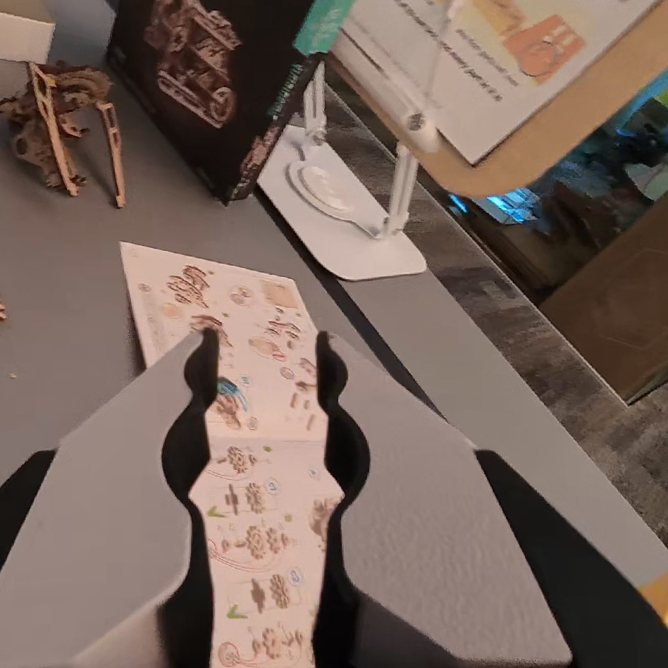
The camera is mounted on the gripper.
**Question:** Are the camera and the spot at (x=294, y=361) separated by more than 50 centimetres? Answer in JSON.
**Answer:** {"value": false}

**Question:** How far does the spot at (x=294, y=361) sit from the spot at (x=654, y=29) in cm? Answer in JSON.
**Answer:** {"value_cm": 29.2}

**Question:** Estimate depth: the spot at (x=151, y=323). Measure in cm. Answer in JSON.
**Answer:** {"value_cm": 33.2}

**Question:** Could you estimate how far the spot at (x=155, y=425) is from the camera in cm? Answer in JSON.
**Answer:** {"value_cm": 9.6}

**Question:** how far away is the spot at (x=195, y=592) from the camera in this shot
Measure in cm. Answer in JSON.
**Answer:** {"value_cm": 7.1}

**Question:** I want to know how far the spot at (x=582, y=579) is from the camera. Measure in cm. Answer in JSON.
**Answer:** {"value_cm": 7.4}

